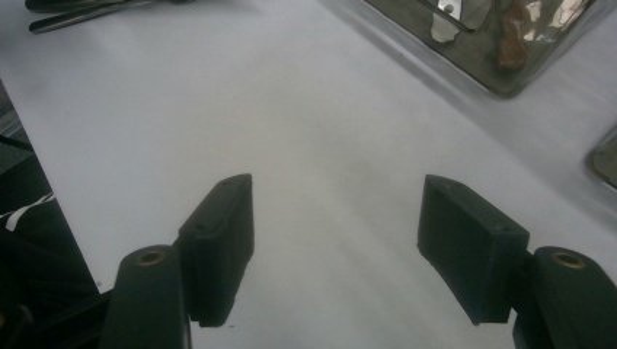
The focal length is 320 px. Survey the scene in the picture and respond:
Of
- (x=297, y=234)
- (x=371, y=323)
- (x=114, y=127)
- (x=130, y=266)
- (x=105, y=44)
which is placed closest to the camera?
(x=130, y=266)

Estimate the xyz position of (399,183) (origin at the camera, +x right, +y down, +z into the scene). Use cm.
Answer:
(5.4, 0.6, 18.8)

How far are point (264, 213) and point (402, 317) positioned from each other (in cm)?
9.7

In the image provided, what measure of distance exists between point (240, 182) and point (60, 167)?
0.210 metres

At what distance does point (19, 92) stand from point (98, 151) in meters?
0.106

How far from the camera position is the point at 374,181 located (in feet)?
0.625

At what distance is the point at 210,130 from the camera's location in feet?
0.723

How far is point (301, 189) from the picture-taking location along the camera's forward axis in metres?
0.196

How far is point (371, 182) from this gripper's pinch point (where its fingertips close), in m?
0.084

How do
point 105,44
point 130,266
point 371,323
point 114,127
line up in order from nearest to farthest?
point 130,266 < point 371,323 < point 114,127 < point 105,44

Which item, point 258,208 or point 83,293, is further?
point 83,293

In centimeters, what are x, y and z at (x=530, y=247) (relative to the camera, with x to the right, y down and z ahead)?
(11.8, 3.9, 16.6)

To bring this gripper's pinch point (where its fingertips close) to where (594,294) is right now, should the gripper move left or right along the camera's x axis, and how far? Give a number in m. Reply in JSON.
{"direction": "right", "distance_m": 0.043}

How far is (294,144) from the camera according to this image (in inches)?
8.14

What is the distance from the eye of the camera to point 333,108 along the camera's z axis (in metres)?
0.211

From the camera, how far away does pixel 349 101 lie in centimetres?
21.1

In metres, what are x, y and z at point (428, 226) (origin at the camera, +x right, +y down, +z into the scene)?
(0.037, 0.016, 0.097)

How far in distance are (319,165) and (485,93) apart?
0.114m

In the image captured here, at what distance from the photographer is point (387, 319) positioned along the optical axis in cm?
16.5

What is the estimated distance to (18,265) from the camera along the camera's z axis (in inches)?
9.91

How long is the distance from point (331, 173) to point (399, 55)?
9.7 cm

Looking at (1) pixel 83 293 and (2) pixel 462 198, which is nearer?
(2) pixel 462 198

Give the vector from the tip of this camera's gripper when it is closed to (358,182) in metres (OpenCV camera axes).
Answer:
(0.022, -0.002, 0.079)

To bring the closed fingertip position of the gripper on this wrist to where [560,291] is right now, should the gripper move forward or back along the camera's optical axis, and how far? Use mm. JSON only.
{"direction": "back", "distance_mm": 55}

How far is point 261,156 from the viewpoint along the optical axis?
208 millimetres

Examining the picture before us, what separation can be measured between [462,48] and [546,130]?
6.9 centimetres

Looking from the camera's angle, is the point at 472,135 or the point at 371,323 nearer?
the point at 371,323
